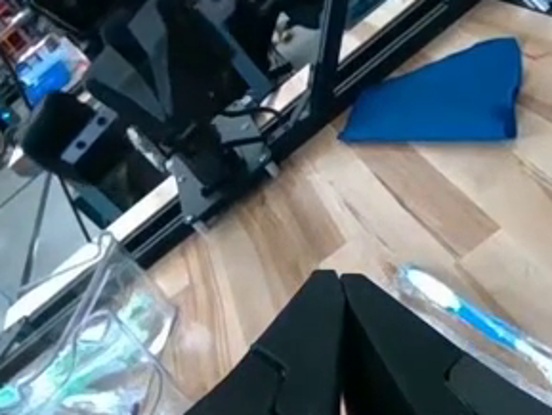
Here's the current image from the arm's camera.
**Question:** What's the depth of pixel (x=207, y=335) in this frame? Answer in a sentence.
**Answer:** Looking through the camera, pixel (x=207, y=335) is about 22.8 inches away.

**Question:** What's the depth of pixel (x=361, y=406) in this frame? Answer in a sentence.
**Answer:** Looking through the camera, pixel (x=361, y=406) is about 3.6 inches away.

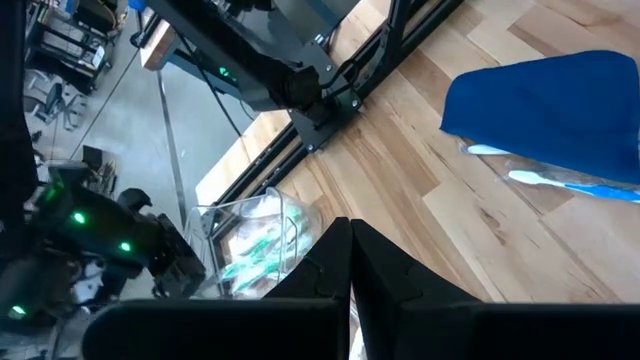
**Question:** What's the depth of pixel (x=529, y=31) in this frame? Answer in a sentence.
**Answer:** Looking through the camera, pixel (x=529, y=31) is about 15.8 inches away.

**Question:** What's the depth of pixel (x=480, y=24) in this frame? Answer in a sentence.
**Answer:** Looking through the camera, pixel (x=480, y=24) is about 17.5 inches away.

